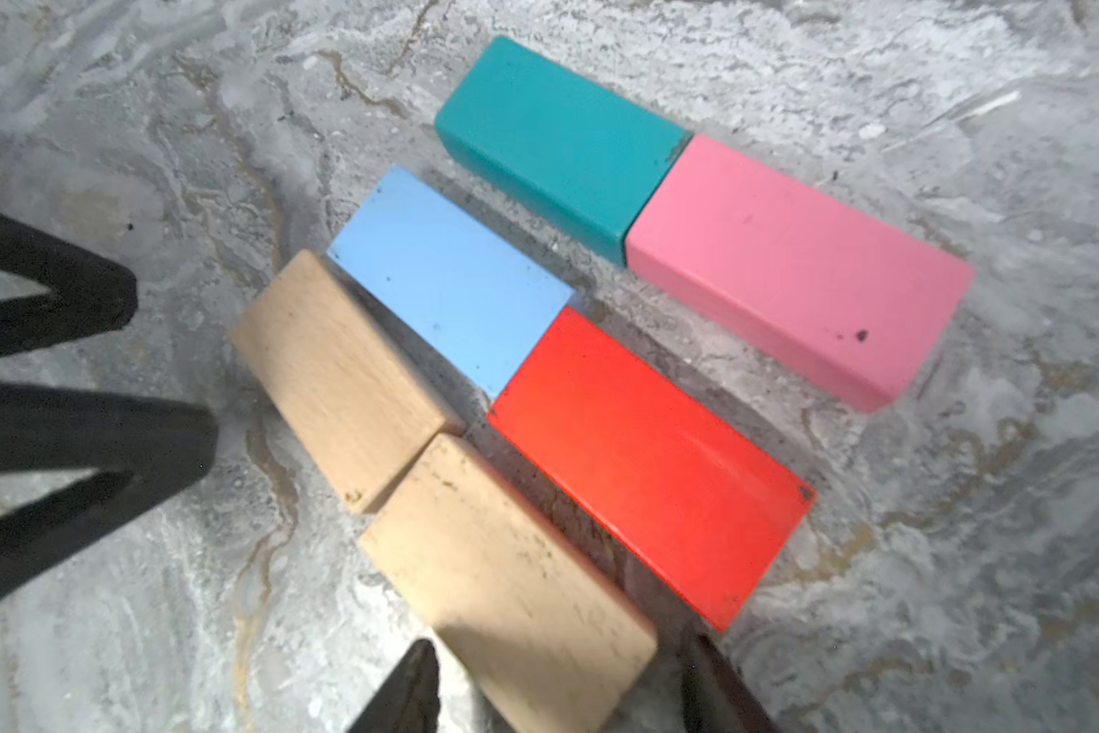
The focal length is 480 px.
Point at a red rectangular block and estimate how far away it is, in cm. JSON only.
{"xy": [673, 480], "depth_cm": 8.8}
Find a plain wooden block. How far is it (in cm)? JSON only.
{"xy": [553, 642], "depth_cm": 8.8}
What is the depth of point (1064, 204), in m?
0.100
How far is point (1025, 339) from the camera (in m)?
0.096
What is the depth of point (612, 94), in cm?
10.9
